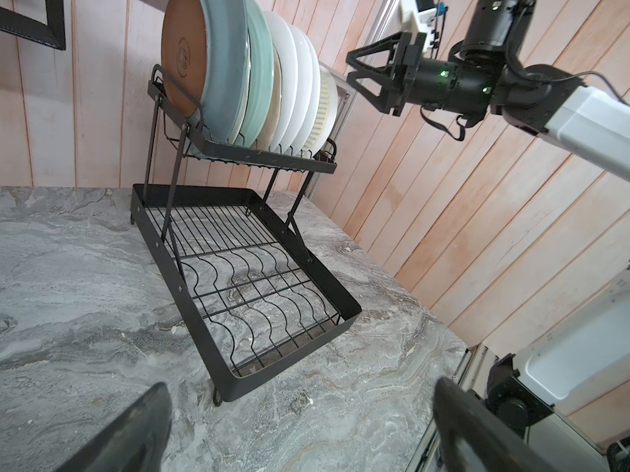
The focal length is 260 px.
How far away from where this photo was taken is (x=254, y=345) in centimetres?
41.5

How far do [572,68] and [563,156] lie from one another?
0.565 ft

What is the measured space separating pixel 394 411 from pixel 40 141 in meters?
0.77

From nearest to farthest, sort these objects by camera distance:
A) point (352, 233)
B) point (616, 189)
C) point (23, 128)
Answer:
1. point (23, 128)
2. point (616, 189)
3. point (352, 233)

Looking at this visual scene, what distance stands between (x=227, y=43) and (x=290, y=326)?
0.40m

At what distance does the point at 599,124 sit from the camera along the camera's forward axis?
0.32 m

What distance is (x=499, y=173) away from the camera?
0.70 metres

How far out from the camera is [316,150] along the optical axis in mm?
443

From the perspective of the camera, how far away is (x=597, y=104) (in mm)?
320

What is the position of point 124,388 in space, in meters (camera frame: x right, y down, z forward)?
(-0.224, 0.167, 0.294)

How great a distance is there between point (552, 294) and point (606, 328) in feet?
1.17

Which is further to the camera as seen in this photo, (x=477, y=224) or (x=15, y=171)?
(x=477, y=224)

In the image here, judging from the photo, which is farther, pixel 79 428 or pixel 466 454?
pixel 79 428

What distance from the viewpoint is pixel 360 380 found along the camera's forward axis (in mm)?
457

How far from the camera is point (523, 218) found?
0.68 m

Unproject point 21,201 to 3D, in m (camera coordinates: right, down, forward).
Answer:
(-0.499, -0.054, 0.424)

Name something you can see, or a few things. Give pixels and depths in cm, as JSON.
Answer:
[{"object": "black dish rack", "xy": [295, 353], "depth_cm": 37.3}]

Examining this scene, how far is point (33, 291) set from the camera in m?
0.33
